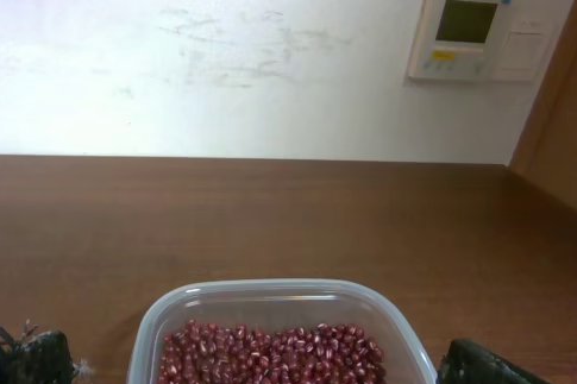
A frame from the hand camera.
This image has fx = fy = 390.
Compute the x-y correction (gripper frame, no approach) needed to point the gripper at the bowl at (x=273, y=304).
right 1 cm and down 9 cm
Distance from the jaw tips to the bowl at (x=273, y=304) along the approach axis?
14 cm
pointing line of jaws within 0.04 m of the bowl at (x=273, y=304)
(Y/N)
N
